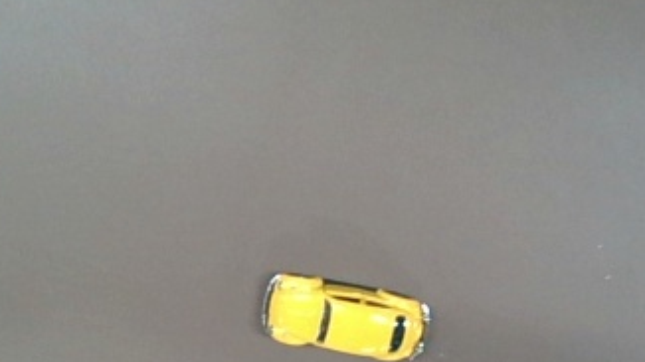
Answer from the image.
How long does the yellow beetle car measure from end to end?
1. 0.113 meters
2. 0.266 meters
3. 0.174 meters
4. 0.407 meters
1.
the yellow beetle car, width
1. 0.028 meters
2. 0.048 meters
2.
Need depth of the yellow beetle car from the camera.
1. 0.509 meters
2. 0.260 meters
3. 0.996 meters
1.
